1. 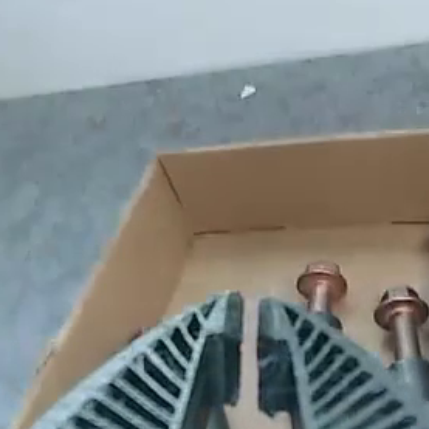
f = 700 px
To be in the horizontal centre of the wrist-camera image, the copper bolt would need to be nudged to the left.
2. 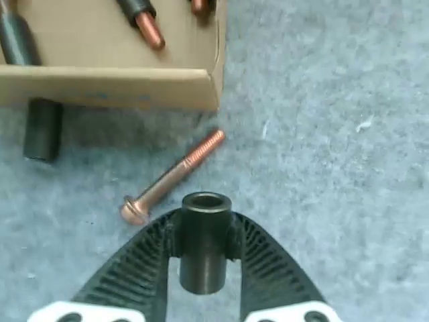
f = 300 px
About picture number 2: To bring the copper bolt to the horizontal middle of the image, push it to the right.
